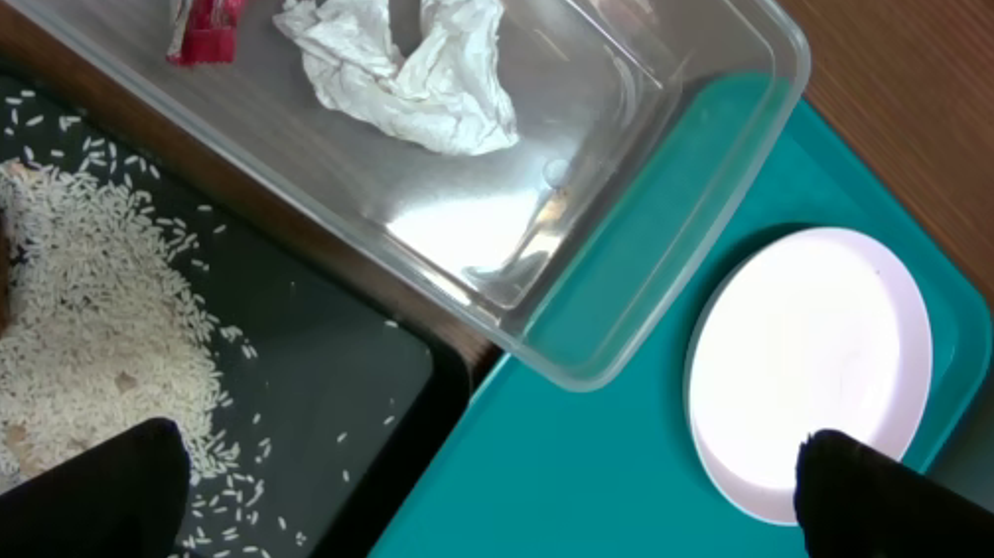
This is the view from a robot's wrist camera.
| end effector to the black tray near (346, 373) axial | 7.5 in |
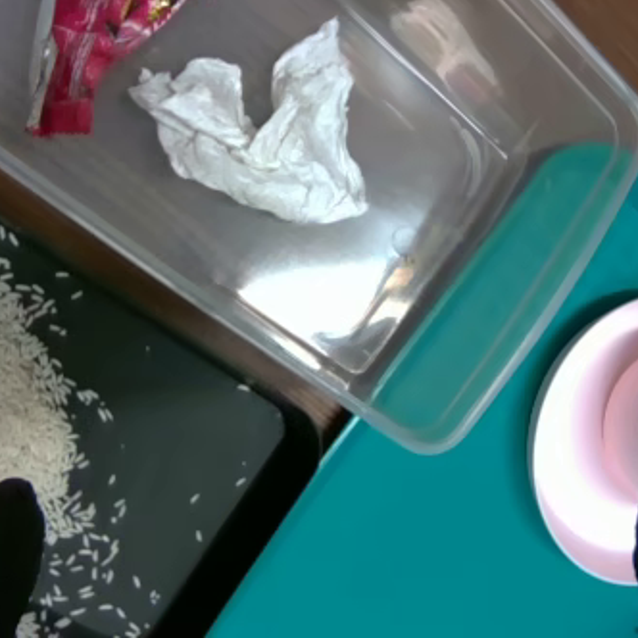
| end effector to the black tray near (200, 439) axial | 7.5 in |
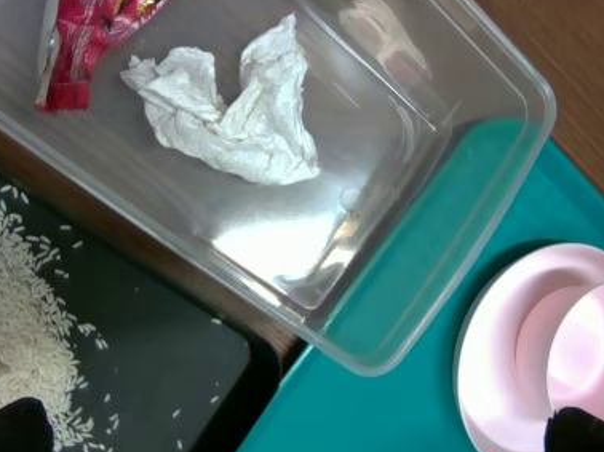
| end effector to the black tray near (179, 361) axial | 7.5 in |
